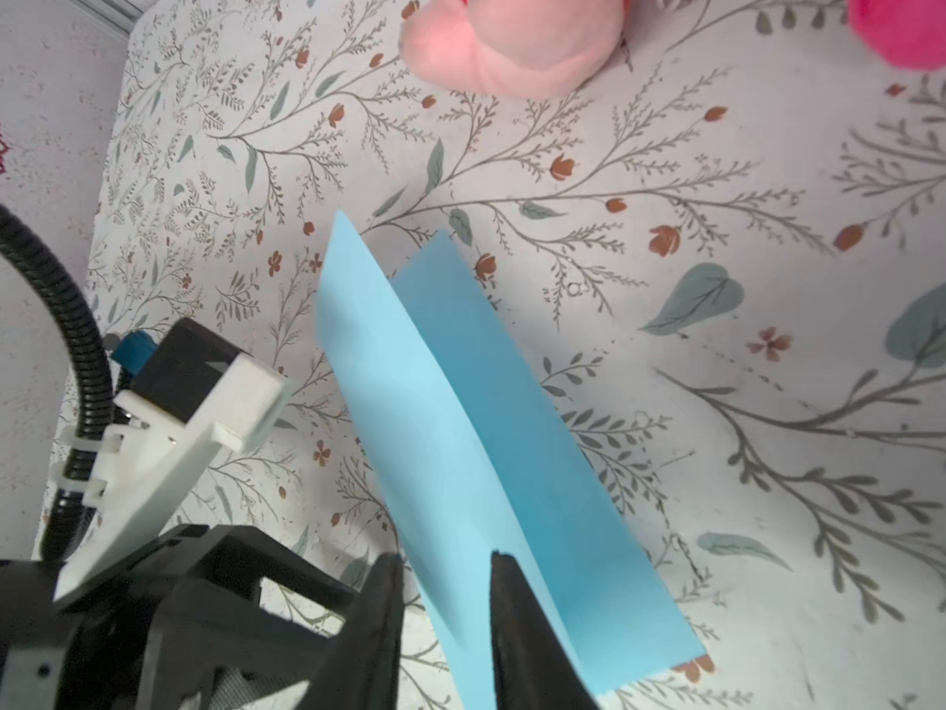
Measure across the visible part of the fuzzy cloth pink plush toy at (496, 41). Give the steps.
Physical size ≈ 8.6 cm
Opposite edges: (401, 41), (619, 41)
Size in the image = 619 - 401 = 218 px
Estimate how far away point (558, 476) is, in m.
0.17
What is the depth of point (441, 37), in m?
0.17
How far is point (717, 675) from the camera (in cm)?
13.4
